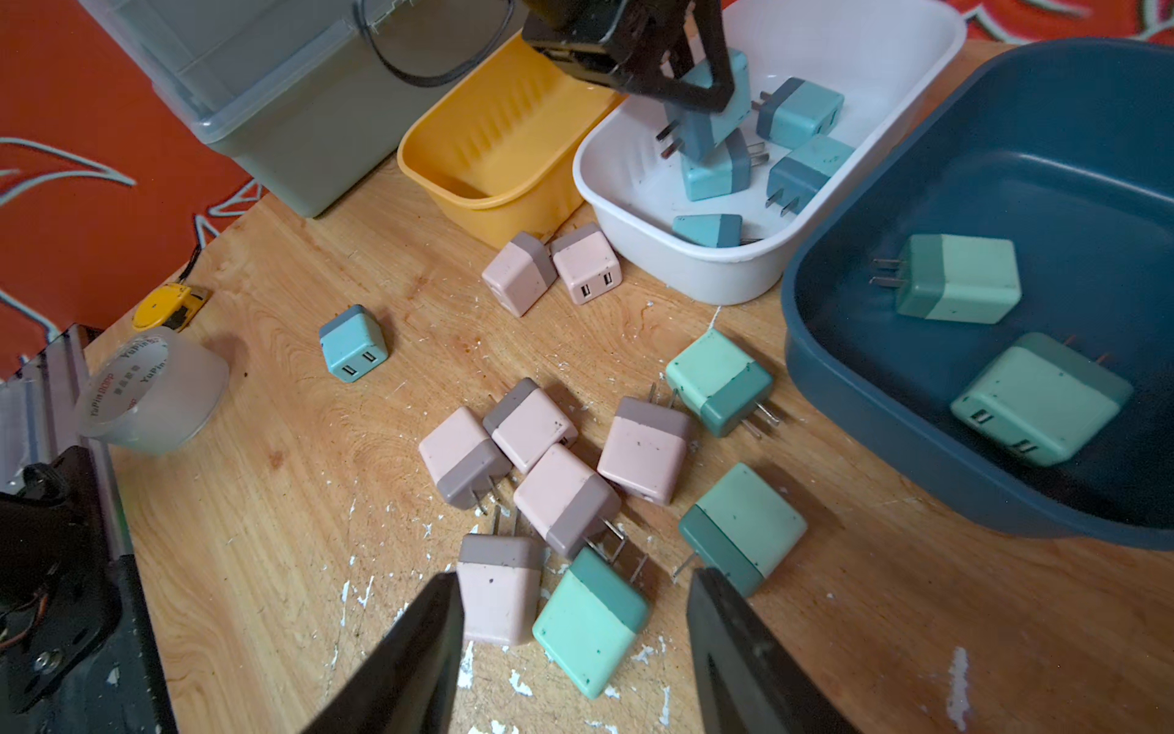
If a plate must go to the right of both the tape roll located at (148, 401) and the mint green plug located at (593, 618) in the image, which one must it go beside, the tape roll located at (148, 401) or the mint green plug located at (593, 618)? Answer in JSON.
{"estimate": "the mint green plug"}
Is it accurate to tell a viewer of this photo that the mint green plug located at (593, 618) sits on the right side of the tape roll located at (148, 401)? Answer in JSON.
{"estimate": "yes"}
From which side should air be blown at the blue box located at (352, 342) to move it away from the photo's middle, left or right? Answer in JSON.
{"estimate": "right"}
